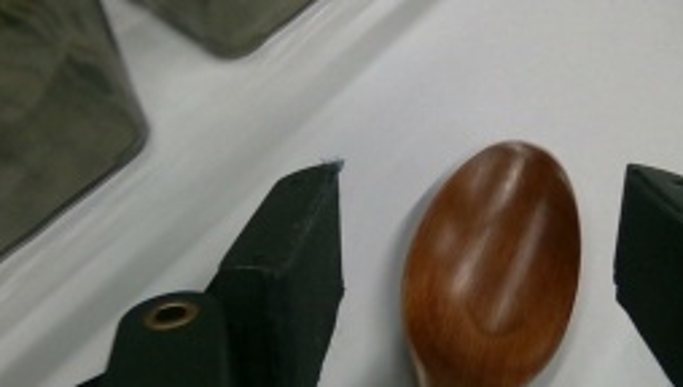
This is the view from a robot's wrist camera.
From the viewpoint of this photo, the point at (337, 141) is 175 mm away.
Looking at the point at (178, 30) and the point at (235, 221), the one further back is the point at (178, 30).
The depth at the point at (135, 165) is 170 mm.
From the viewpoint of this photo, the point at (488, 181) is 150 mm away.
The point at (547, 95) is at a depth of 185 mm.
The direct distance between the point at (178, 30) and the point at (235, 221) works out to 71 mm.
The estimated depth of the point at (213, 14) from the camera is 172 mm.
